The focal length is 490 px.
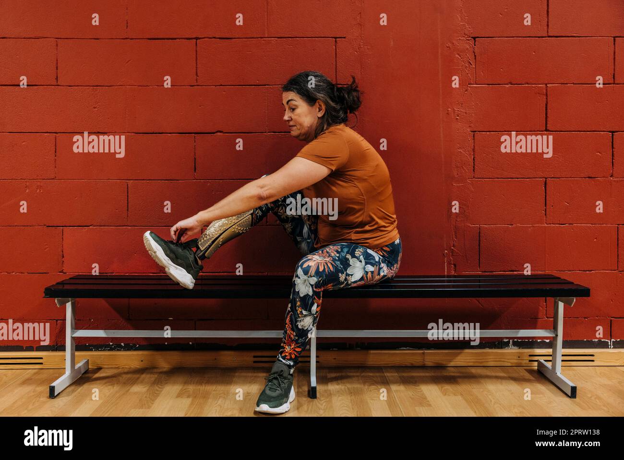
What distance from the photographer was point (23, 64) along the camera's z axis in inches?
98.3

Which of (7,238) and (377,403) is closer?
(377,403)

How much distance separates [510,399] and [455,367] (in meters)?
0.44

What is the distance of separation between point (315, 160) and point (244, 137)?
68 centimetres

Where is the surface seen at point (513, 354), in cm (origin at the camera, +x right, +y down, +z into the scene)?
(104, 64, 254)

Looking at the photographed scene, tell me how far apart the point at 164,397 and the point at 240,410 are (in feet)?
1.26

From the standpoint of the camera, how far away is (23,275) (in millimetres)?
2543

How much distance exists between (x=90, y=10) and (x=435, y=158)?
6.27 ft

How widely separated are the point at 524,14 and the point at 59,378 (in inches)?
114

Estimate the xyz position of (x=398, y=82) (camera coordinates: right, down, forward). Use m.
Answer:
(0.44, -0.75, 2.51)

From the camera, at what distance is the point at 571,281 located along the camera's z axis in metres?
2.55

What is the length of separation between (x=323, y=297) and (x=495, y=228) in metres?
1.06

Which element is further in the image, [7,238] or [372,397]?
[7,238]

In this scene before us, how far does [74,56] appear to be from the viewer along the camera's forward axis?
2496 mm

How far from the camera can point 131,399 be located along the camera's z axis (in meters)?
2.12

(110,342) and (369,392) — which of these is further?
(110,342)

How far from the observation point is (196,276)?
2.12 meters

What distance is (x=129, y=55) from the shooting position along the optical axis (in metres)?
2.50

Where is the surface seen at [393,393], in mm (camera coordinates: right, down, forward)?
(359, 723, 2174)

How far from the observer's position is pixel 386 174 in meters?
2.18

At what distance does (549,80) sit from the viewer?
2.53m
